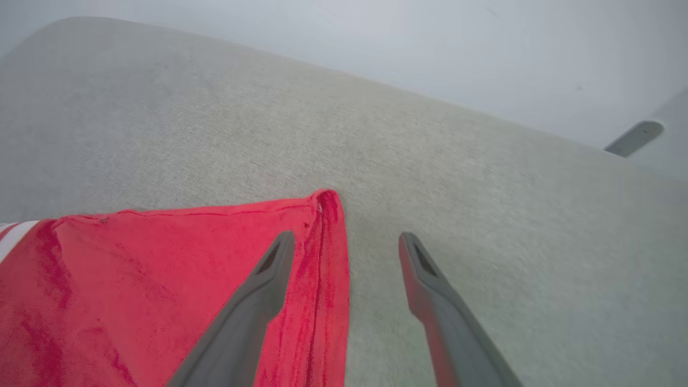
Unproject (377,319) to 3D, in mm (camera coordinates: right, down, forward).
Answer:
(27, 97, 202)

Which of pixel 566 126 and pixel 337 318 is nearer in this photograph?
pixel 337 318

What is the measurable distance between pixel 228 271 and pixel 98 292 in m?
0.100

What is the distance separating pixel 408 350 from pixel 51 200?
14.51 inches

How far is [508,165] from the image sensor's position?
0.842 ft

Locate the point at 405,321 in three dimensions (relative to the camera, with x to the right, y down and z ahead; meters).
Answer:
(0.048, 0.098, 0.200)

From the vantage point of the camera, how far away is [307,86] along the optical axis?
309 mm

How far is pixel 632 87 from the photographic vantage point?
0.308 metres

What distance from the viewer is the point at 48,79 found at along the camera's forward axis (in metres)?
0.349

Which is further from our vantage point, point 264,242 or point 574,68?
point 574,68

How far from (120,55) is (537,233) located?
54.2 cm

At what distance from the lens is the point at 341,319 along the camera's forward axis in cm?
20.1

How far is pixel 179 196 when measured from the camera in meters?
0.249

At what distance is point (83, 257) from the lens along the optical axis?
0.211m

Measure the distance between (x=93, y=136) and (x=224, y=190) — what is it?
0.184m

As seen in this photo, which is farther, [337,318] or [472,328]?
[337,318]

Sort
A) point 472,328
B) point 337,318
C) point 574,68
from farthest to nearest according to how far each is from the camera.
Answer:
point 574,68
point 337,318
point 472,328

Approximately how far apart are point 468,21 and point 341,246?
0.319 meters

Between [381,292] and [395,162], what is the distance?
0.122m

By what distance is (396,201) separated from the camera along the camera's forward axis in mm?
240

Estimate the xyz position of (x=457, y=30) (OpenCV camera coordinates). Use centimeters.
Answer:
(14.9, -21.1, 33.8)

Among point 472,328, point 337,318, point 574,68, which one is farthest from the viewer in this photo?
point 574,68

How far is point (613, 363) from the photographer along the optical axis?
0.184m
